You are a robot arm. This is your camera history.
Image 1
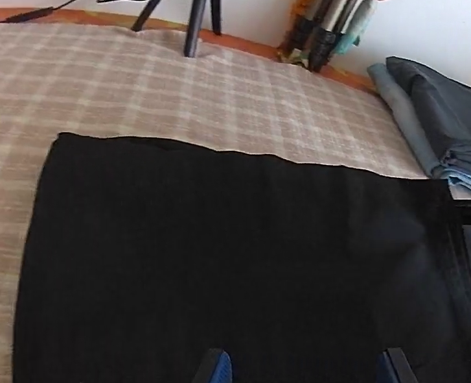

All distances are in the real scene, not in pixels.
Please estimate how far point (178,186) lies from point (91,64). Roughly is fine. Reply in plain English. I get 238 mm.
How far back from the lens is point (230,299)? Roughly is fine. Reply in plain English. 219 mm, roughly.
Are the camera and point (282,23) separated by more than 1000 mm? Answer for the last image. No
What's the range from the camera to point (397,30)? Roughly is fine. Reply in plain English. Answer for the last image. 605 mm from the camera.
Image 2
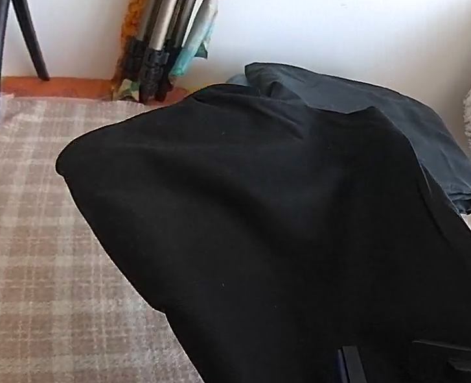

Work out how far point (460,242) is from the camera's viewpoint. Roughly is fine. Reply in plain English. It's roughly 147 mm from the lens.
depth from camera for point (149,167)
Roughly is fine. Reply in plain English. Somewhere near 128 mm.
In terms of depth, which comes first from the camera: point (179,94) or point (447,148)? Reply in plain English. Point (447,148) is nearer.
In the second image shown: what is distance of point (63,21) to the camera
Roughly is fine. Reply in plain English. Its depth is about 450 mm.
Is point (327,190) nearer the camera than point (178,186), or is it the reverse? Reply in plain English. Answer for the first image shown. The nearer one is point (178,186).
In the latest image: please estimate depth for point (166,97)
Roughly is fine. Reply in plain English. Around 520 mm.
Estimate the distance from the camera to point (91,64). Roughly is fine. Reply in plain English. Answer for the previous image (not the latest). Looks like 405 mm.
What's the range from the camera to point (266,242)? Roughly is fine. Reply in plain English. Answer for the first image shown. Approximately 252 mm.
